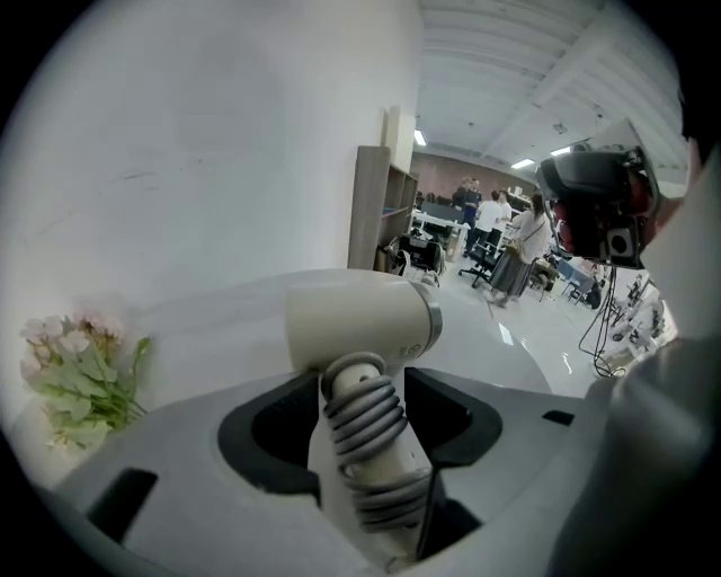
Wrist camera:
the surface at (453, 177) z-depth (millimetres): 4287
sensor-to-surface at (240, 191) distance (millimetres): 277
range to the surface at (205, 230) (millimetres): 242
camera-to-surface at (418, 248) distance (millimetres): 1176
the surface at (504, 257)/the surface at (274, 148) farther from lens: surface at (504, 257)
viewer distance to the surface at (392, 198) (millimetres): 920
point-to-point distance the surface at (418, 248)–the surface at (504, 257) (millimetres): 1637
